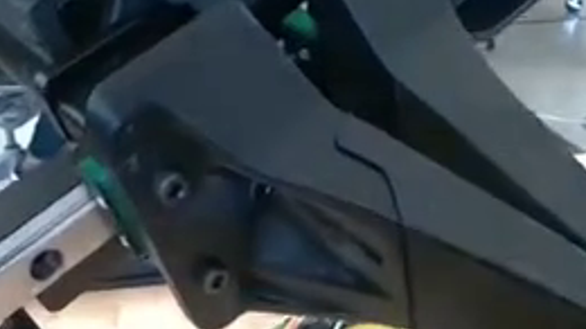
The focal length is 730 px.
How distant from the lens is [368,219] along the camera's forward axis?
3.90 inches

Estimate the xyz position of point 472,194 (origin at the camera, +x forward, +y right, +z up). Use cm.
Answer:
(9.9, 2.4, -0.4)

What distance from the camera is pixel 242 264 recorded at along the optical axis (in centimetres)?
11.7

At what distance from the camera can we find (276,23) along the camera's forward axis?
113 mm

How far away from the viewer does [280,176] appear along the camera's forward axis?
3.90 inches

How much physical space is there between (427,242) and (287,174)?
21 millimetres

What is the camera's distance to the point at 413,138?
10.5 centimetres

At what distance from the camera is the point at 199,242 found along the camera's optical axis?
0.113 meters

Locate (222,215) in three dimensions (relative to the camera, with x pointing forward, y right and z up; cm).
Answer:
(11.1, -1.1, -0.8)

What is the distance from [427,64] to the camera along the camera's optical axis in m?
0.102

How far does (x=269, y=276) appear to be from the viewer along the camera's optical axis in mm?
117

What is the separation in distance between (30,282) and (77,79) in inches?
1.52

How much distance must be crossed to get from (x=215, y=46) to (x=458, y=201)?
1.56 inches

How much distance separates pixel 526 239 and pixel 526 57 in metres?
3.936

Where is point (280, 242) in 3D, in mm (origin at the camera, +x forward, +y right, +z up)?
(112, -2, -12)

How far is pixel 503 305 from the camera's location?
99 millimetres
